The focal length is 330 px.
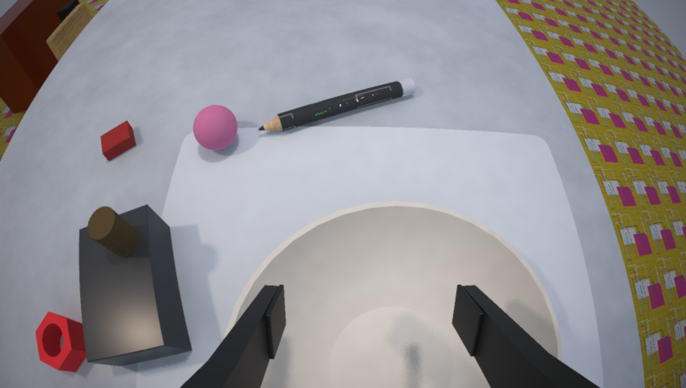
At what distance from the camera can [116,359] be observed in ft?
0.472

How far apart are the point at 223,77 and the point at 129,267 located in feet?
0.680

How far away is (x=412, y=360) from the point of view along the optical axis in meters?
0.175

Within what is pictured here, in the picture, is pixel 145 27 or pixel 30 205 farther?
pixel 145 27

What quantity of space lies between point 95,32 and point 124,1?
0.318 feet

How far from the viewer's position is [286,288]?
172 mm

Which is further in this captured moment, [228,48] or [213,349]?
[228,48]

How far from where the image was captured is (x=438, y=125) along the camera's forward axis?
10.55 inches

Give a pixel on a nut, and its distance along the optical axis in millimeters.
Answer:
(52,340), 160 millimeters

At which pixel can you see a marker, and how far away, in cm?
(340, 105), 26.0 cm

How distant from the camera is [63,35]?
781 millimetres

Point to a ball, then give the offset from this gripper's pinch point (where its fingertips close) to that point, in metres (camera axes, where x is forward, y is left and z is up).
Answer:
(215, 127), offset (0.104, 0.104, 0.092)

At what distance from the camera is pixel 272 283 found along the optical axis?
16.5 centimetres

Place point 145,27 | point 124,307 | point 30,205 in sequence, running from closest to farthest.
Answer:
point 124,307 < point 30,205 < point 145,27

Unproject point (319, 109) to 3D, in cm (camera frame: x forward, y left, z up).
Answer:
(25.6, 1.8, 6.7)

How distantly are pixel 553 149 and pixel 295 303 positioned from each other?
0.259 metres

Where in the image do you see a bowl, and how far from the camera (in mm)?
[391,298], 193 mm

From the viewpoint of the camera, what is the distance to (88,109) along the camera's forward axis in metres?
0.283

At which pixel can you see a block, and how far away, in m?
(117, 141), 0.242 m

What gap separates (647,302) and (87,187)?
1.904 m

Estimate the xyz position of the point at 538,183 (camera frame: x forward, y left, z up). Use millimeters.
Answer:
(241, -163, 9)

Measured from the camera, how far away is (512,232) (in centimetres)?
22.0

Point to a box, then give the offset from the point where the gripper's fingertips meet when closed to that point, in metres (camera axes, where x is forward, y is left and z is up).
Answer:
(132, 296), offset (0.036, 0.132, -0.016)
